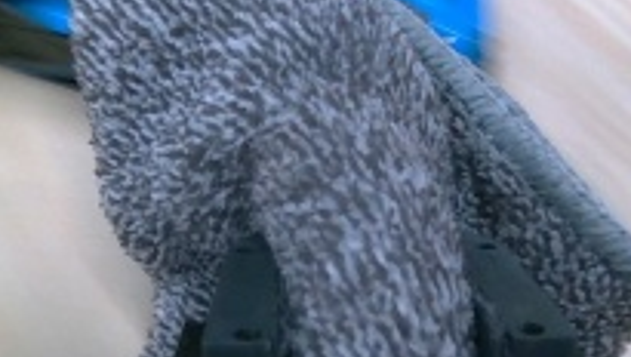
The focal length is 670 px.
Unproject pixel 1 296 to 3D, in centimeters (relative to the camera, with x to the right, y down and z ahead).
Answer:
(-6.8, 2.6, 14.0)

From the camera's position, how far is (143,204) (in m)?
0.095

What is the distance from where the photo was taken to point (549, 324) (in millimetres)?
72

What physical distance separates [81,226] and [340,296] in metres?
0.091

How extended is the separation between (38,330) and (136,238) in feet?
0.187

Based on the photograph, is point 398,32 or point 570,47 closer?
point 398,32

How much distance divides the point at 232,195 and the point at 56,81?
0.295 feet

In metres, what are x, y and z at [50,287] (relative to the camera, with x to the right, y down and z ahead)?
(-0.057, 0.024, 0.141)

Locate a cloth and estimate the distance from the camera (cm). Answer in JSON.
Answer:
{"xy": [327, 155], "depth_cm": 8.5}

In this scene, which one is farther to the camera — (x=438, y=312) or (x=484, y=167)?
(x=484, y=167)

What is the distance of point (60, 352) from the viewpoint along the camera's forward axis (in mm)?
134

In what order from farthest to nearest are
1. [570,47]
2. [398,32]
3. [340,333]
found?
[570,47]
[398,32]
[340,333]

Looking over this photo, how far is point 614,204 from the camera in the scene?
14.8 centimetres

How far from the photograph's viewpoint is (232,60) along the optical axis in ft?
0.301

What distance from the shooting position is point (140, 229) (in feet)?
0.313

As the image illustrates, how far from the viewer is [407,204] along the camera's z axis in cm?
8.2

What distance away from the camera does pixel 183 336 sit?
8.6 cm
